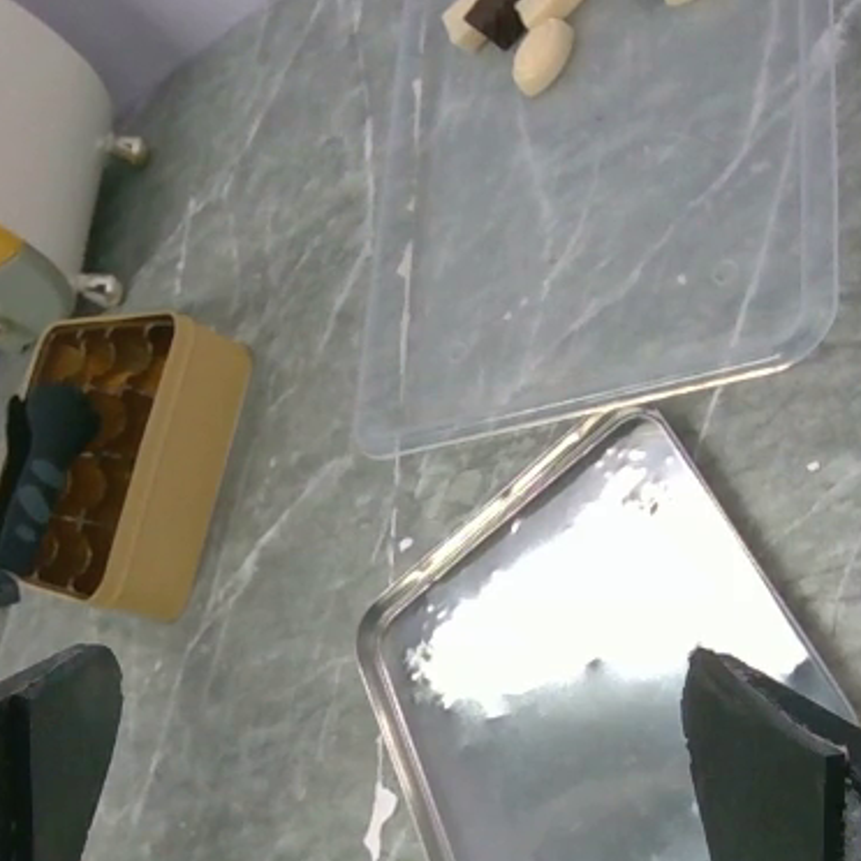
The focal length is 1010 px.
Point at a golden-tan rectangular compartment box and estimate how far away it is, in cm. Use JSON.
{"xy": [156, 369], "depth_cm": 62.4}
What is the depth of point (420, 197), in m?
0.558
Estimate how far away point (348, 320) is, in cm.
57.3
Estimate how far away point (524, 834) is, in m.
0.408
